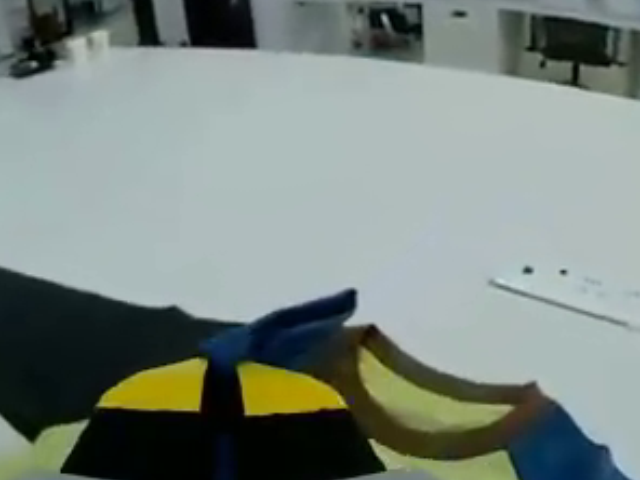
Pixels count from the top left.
Give the range difference of the surface at 206,74 relative to the surface at 429,398.
A: 1.18 metres
B: 0.67 metres
=> B
From the camera, how far is the surface at 403,357?
A: 1.27 metres
B: 2.63 metres
C: 0.29 metres
D: 0.61 metres
=> C
Range to the surface at 132,204?
A: 0.48 metres
B: 0.89 metres
=> A
